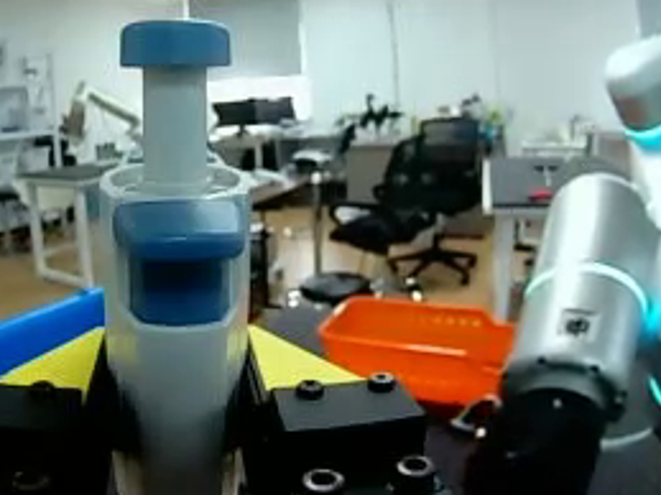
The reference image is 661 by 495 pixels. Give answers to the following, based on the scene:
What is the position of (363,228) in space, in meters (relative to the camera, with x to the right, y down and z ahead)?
(0.156, -0.085, 2.557)

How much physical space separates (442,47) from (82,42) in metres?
3.793

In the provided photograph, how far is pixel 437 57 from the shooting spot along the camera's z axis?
5134mm

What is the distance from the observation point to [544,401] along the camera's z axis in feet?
0.904

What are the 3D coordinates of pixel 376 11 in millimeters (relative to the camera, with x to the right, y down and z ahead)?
(578, -2425, 5358)

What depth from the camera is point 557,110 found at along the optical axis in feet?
16.083

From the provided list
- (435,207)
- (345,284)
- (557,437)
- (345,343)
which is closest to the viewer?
(557,437)

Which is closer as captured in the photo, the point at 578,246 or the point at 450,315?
the point at 578,246

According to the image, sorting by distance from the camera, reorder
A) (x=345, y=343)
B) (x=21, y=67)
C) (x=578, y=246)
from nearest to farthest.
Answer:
(x=578, y=246) → (x=345, y=343) → (x=21, y=67)

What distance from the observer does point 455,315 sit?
2.770 feet

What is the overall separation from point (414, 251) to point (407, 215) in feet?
3.229

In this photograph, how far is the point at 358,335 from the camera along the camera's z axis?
898 mm

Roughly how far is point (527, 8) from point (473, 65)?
80.0 centimetres

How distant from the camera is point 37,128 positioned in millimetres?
4577

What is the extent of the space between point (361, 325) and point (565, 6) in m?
4.945

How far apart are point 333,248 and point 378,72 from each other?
97.84 inches

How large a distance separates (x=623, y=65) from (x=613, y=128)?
481.7cm

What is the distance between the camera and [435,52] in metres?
5.125

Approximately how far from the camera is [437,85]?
5204 mm

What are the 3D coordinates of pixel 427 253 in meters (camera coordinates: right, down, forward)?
(0.608, 0.055, 3.368)

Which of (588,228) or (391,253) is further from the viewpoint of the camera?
(391,253)

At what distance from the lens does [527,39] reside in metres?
4.820

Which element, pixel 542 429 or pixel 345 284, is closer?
pixel 542 429
